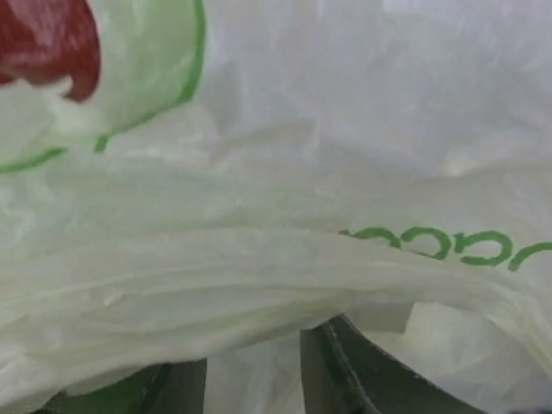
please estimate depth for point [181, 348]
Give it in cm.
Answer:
That's 10.7 cm.
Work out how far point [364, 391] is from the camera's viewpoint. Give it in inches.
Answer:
Approximately 3.3 in.
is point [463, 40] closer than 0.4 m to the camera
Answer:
yes
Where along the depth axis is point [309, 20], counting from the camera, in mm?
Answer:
That's 149 mm.
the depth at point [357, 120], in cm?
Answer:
14.7 cm.
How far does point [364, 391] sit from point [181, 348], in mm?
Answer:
I'd say 36 mm.
